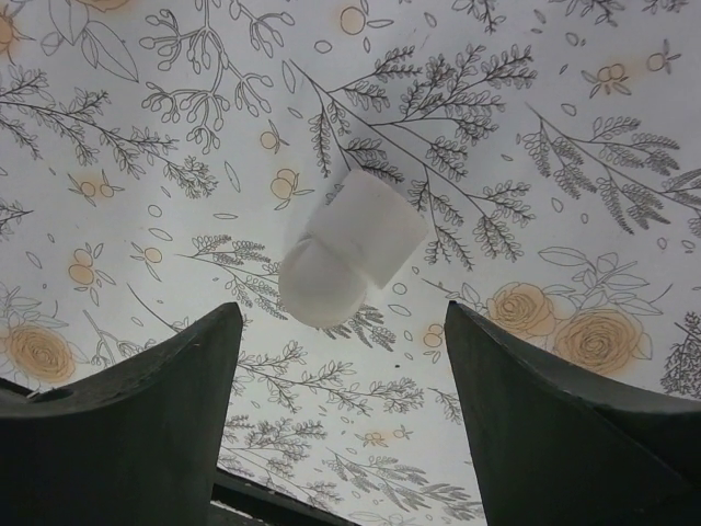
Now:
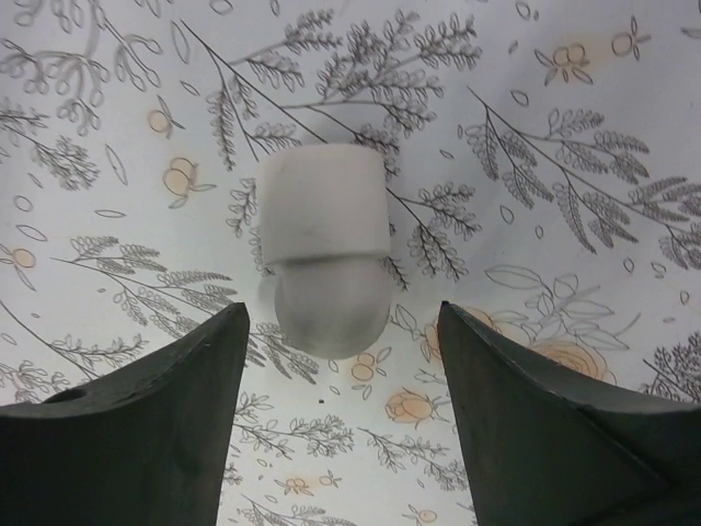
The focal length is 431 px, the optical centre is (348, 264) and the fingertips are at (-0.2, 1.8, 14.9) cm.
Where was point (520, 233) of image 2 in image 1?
[568, 220]
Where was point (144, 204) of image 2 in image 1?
[253, 207]
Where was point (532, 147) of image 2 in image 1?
[579, 149]
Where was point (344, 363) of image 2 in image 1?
[417, 333]
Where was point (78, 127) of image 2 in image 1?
[202, 148]
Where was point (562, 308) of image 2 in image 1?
[604, 281]
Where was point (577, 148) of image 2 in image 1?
[617, 148]
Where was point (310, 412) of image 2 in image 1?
[387, 375]
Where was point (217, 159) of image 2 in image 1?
[316, 168]
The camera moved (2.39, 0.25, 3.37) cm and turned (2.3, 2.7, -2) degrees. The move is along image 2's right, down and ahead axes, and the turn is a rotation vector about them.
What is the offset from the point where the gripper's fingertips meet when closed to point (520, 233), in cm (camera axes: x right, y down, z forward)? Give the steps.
Match in image 1: (568, 220)
Lens distortion: small, but there's too little parallax to triangulate reliably
Depth by eye ≈ 14.7 cm
Right of the camera = (x - centre x) * depth / focal length = (520 - 348) * 14.7 / 431 = 5.9 cm
Down from the camera = (y - centre y) * depth / focal length = (233 - 264) * 14.7 / 431 = -1.1 cm
From the fingertips = (right, down, depth) - fingertips = (5.9, -1.1, 14.7) - (-0.2, 1.8, 14.9) = (6.1, -2.9, -0.2) cm
Between the fingers? no
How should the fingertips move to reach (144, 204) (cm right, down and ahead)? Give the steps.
Match in image 1: (253, 207)
Lens distortion: small
With the camera's turn undone = (253, 207) rotated by (-2.3, -2.7, 2) degrees = (234, 220)
Shift in x = 234 - 144 = 90 px
Pixels from centre = 234 - 348 = -114 px
Depth = (focal length * move right - pixels from centre * move ahead) / shift = (431 * 2.39 - (-114) * 3.37) / 90 = (1030.09 - (-384.18)) / 90 = 1414.27 / 90 = 15.7 cm
Right of the camera = (x - centre x) * depth / focal length = (144 - 348) * 15.7 / 431 = -7.4 cm
Down from the camera = (y - centre y) * depth / focal length = (204 - 264) * 15.7 / 431 = -2.2 cm
From the fingertips = (right, down, depth) - fingertips = (-7.4, -2.2, 15.7) - (-0.2, 1.8, 14.9) = (-7.2, -4.0, 0.8) cm
Between the fingers? no
